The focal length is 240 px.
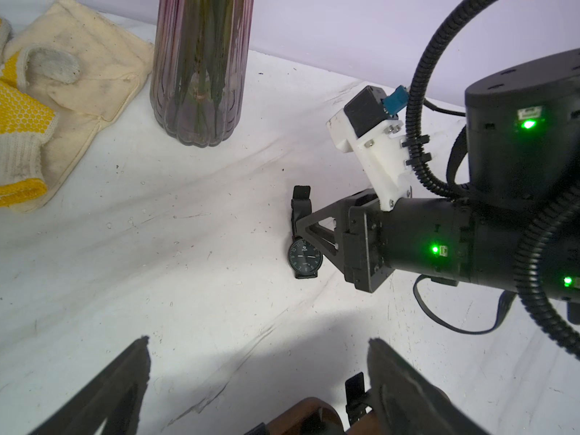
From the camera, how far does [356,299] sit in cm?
31.1

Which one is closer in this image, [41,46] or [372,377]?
[372,377]

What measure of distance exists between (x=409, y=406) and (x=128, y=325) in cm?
21.8

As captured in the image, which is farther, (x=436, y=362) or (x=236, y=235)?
(x=436, y=362)

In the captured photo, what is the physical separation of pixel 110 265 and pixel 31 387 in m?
0.095

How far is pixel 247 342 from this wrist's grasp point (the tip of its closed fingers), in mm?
162

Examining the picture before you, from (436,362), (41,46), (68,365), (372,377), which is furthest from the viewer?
(436,362)

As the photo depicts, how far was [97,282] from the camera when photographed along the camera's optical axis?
0.200m

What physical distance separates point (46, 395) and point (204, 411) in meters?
0.120

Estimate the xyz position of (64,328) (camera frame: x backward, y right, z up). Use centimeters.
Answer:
(-18.1, -18.5, -8.5)

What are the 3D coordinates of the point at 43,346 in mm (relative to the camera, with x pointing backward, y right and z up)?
(-171, -194, -96)

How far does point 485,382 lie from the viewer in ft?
1.159

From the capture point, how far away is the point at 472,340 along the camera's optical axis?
1.212ft

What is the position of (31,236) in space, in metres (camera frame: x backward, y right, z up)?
(-0.189, -0.227, -0.015)

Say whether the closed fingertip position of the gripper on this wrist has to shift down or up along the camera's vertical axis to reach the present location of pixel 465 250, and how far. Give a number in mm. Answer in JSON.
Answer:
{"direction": "up", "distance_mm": 30}

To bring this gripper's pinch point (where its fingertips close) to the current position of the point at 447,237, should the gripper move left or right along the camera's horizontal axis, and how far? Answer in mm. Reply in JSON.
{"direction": "right", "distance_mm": 115}

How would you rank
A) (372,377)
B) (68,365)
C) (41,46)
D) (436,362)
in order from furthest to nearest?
(436,362) → (41,46) → (68,365) → (372,377)

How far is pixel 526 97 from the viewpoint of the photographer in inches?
4.85

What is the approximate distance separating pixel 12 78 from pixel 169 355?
28.8cm

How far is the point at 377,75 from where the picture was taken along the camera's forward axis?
50.0cm

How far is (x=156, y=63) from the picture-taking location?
0.221 meters

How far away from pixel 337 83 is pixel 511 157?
0.366 metres

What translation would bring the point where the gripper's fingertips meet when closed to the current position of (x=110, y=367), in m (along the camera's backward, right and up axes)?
(0.026, -0.044, 0.006)

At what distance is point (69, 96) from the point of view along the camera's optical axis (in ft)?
0.757

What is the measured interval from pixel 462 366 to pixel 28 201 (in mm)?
508

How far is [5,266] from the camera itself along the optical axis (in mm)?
175

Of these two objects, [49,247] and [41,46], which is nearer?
[49,247]
